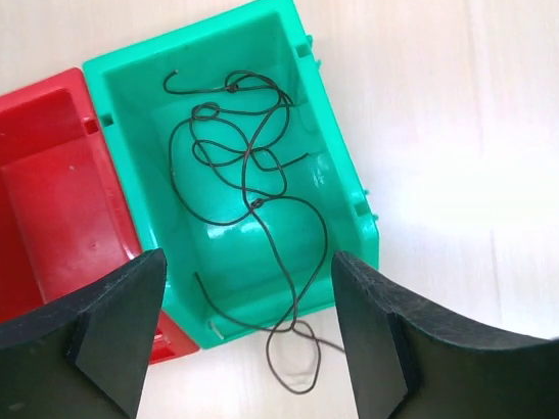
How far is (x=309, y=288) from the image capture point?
9.59 inches

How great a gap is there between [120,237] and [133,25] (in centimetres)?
17.6

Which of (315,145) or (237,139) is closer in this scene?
(315,145)

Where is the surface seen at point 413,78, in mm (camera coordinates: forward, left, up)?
(290, -95, 94)

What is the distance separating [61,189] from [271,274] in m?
0.17

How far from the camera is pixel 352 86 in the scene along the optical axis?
0.29 metres

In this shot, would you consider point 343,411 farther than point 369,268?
Yes

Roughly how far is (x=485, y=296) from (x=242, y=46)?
0.774 ft

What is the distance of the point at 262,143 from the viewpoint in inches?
11.25

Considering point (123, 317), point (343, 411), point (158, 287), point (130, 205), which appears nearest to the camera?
point (123, 317)

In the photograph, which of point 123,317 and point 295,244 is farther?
point 295,244

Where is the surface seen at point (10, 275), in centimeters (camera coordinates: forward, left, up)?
(25.9, 18.1, -4.4)

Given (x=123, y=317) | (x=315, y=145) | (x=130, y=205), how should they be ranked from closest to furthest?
(x=123, y=317) → (x=130, y=205) → (x=315, y=145)

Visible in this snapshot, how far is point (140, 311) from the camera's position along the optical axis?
0.12 metres

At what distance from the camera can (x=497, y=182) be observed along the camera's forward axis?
0.29 metres

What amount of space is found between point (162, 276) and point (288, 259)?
14.8 cm

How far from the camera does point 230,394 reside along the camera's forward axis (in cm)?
28.4

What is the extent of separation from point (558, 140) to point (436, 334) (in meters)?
0.28

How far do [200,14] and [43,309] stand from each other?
26.4cm

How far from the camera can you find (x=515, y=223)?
285mm

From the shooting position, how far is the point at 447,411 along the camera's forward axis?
0.201 ft

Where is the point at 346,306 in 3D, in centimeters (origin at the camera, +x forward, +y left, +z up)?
(12.5, -2.1, -3.0)

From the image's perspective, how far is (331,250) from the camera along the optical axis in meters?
0.28
